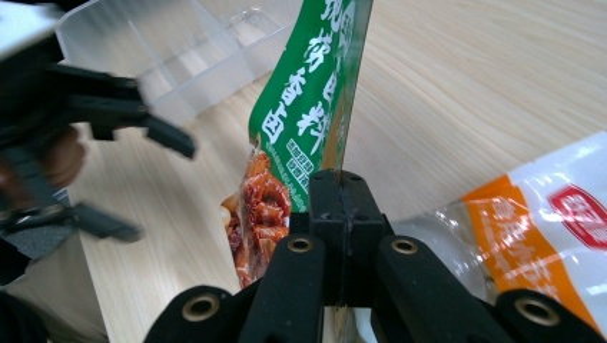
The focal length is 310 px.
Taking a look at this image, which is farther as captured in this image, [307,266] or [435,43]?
[435,43]

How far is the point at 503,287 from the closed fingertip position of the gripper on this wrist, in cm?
13.9

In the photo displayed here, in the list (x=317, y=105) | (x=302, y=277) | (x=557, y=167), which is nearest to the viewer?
(x=302, y=277)

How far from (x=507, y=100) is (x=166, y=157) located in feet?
1.131

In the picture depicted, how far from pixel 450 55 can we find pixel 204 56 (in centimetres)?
29.9

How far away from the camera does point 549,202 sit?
19.5 cm

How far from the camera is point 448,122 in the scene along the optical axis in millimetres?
293

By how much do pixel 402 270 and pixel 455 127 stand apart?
26.4cm

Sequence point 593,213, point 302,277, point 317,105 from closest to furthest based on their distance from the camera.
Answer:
point 302,277 < point 317,105 < point 593,213

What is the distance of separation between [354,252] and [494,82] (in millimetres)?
311

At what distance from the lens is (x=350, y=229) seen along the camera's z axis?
0.075m

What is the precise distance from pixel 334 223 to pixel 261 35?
390mm

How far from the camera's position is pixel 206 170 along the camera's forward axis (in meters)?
0.312

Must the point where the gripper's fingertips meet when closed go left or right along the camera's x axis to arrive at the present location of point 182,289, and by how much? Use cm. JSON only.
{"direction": "left", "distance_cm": 10.8}

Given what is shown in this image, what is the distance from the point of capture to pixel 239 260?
25.5cm

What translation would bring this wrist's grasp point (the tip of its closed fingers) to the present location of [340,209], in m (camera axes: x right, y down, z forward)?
(0.001, 0.003, -0.030)

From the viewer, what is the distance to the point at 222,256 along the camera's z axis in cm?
26.3

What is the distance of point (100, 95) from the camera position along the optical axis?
221 millimetres

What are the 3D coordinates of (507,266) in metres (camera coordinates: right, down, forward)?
(0.121, 0.057, 0.184)

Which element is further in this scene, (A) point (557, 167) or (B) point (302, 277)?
(A) point (557, 167)

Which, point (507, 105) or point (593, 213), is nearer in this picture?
point (593, 213)

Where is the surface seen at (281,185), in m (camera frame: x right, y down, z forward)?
(-0.013, 0.008, 0.179)

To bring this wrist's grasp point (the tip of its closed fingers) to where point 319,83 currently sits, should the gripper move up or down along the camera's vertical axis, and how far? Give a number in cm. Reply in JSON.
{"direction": "up", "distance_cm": 4.8}

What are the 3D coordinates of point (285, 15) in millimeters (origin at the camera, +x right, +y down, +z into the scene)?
(-23, -205, 405)

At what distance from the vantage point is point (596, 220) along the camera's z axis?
181mm

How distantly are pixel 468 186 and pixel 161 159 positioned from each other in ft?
0.979

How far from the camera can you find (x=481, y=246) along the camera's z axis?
0.638 feet
